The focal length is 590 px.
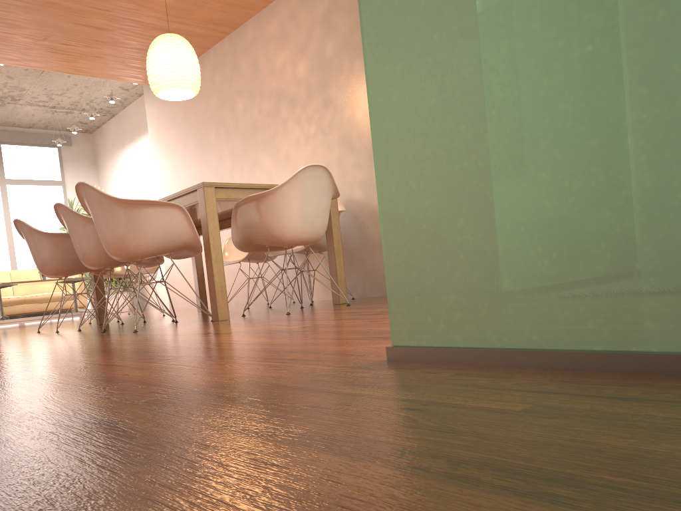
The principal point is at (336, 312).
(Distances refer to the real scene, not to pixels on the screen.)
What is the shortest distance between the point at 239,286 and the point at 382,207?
17.9 feet

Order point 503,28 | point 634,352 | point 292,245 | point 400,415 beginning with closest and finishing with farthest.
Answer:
point 400,415 < point 634,352 < point 503,28 < point 292,245

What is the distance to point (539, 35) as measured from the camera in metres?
0.87

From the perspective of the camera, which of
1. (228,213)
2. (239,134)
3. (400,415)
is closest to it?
(400,415)

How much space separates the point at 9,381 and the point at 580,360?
134 centimetres

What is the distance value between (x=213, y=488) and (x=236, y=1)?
18.9ft

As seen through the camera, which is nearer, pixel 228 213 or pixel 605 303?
pixel 605 303

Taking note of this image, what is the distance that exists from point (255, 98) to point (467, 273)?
17.5ft

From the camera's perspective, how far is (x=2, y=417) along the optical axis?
3.20ft

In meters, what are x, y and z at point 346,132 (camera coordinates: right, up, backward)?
(0.08, 1.51, -4.92)

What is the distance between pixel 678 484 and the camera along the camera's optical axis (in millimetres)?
417

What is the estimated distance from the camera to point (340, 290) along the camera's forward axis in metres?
3.75

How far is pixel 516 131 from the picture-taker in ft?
2.99

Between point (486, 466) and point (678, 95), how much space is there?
0.56 meters

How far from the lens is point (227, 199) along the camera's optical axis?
11.5 ft

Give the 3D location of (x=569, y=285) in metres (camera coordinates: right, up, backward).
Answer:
(0.35, 0.04, -0.88)

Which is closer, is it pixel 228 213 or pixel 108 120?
pixel 228 213

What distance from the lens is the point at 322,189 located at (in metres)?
3.57

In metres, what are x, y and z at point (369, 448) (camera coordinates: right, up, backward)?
(0.03, -0.13, -0.58)

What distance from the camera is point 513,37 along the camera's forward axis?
898 millimetres

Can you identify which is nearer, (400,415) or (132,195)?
(400,415)

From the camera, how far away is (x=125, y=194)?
1026cm

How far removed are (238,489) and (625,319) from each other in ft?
1.97
